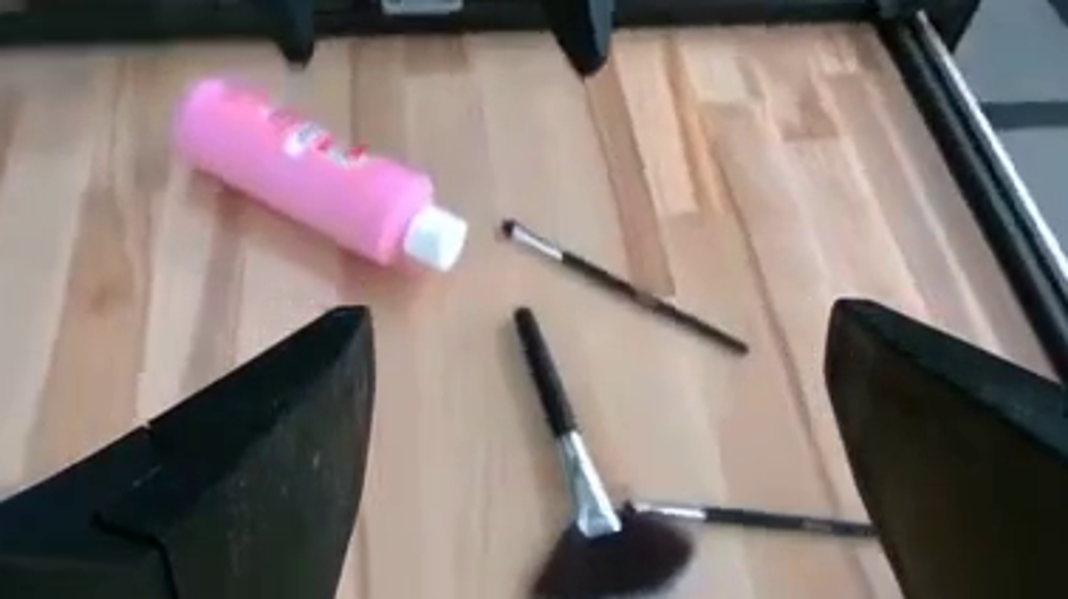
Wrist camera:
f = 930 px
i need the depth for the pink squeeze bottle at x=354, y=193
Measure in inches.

The pink squeeze bottle at x=354, y=193 sits about 17.7 inches away.

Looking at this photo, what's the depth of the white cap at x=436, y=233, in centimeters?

Around 45.0 centimeters.

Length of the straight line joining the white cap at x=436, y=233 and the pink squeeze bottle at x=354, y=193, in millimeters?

Just about 44 millimeters.

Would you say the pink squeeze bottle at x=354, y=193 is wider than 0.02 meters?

Yep

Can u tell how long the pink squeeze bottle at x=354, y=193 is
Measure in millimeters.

close to 163 millimeters

